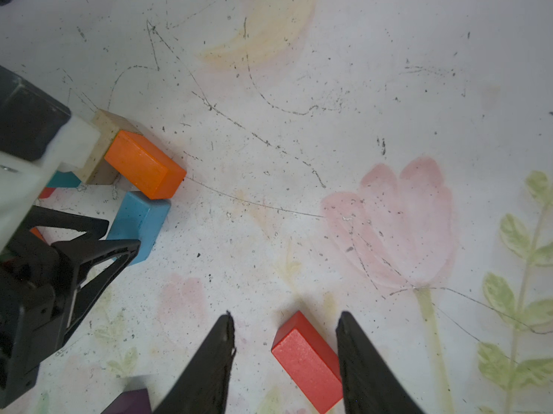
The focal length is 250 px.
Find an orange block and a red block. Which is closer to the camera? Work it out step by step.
Orange block: at (134, 156), depth ≈ 22.0 cm
Red block: at (301, 351), depth ≈ 19.3 cm
Compare the depths: 19.3 < 22.0
Answer: red block
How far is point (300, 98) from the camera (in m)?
0.23
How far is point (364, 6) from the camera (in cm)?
21.7
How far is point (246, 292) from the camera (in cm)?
23.1
